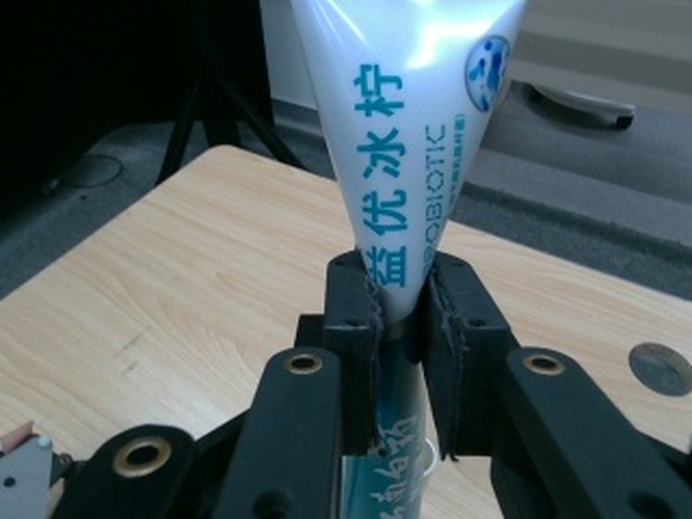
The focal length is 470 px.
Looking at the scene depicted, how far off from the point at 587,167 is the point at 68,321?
4.974 ft

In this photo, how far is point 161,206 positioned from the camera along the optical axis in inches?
21.23

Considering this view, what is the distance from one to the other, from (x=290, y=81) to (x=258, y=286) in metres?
1.369

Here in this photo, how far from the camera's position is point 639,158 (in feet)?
4.963

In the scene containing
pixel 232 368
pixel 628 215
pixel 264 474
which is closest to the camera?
pixel 264 474

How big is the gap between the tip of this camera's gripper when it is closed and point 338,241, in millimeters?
378

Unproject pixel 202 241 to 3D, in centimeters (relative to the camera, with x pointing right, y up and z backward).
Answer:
(-15.1, 1.9, -49.7)

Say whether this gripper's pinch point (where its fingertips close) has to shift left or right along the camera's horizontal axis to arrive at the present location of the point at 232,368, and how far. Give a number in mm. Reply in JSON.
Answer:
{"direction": "left", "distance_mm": 105}

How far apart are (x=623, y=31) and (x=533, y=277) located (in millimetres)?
967

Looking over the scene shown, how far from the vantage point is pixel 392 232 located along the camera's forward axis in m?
0.080

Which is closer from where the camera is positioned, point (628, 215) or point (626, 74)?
point (626, 74)

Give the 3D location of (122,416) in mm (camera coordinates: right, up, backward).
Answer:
(-173, -122, -365)

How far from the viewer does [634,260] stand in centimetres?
123.6

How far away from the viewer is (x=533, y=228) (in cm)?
133.5

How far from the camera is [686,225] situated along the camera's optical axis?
129.7 centimetres

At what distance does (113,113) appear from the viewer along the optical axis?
1.528m

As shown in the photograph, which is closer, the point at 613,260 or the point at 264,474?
the point at 264,474

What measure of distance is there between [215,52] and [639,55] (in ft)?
3.639

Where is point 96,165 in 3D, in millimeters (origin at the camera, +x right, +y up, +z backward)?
(-849, 320, -1606)

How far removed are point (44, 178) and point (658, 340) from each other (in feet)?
5.190

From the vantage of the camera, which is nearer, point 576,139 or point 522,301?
point 522,301

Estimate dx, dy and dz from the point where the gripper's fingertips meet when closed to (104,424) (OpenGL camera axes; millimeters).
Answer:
(-195, -120, -249)

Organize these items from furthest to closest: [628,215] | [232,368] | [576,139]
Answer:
[576,139]
[628,215]
[232,368]

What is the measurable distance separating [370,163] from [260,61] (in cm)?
155.9

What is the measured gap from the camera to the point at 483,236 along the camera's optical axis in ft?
1.593

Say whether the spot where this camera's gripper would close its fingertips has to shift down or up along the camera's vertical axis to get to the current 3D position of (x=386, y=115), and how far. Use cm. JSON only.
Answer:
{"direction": "up", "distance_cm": 2.7}

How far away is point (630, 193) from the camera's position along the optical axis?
1.400 m
